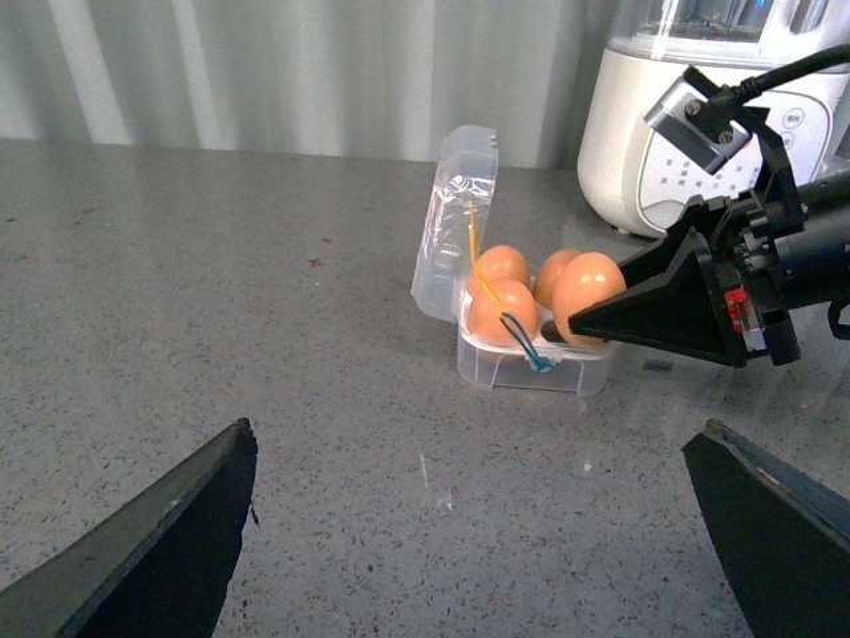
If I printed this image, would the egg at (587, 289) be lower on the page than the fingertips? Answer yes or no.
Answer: No.
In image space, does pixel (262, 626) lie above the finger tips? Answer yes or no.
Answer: No.
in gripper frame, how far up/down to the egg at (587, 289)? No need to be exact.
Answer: The up/down offset of the egg at (587, 289) from the tool axis, in the end effector's frame, is 5 cm down.
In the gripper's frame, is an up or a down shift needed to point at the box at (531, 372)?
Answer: For pointing at the box at (531, 372), the required vertical shift in the gripper frame is down.
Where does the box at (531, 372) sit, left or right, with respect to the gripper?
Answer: Right, I think.
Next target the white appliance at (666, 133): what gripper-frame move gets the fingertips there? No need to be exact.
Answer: 10 cm right, 3 cm up and 17 cm forward to get there.
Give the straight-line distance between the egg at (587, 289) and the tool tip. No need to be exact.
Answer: The fingertips are 20 cm from the egg at (587, 289).
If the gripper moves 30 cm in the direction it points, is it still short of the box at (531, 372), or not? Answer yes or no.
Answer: no
